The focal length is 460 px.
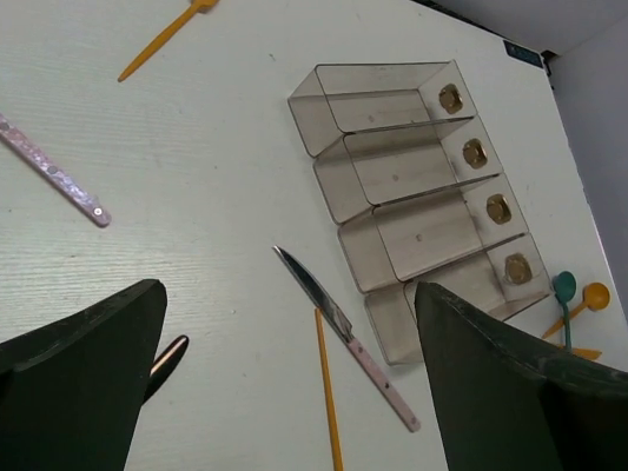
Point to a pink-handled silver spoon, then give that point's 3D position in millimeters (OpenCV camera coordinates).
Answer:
[37, 153], at (-217, -64, 356)

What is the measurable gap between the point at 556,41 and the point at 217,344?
2.789 feet

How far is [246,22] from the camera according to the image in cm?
51.6

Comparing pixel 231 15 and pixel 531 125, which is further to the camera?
pixel 531 125

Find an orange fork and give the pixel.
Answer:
[173,30]

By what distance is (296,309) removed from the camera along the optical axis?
442 mm

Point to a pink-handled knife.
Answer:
(349, 334)

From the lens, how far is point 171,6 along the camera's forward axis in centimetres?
47.0

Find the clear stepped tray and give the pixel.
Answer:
[375,74]

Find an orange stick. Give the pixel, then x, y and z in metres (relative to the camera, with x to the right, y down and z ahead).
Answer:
(331, 425), at (0.016, 0.174, 0.421)

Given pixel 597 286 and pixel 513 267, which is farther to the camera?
pixel 597 286

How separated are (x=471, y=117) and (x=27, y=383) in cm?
58.7

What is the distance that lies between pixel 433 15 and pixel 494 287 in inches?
16.85

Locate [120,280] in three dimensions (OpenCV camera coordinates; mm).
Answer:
(-155, 36, 366)

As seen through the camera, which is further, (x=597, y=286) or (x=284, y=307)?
(x=597, y=286)

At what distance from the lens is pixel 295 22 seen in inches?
21.92

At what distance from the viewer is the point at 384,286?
1.489ft

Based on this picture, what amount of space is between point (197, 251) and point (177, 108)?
141 millimetres

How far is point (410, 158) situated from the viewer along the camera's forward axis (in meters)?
0.591

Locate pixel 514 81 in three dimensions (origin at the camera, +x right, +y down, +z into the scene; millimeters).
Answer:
(340, -261, 790)

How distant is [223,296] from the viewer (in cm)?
40.7

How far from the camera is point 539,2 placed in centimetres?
77.2
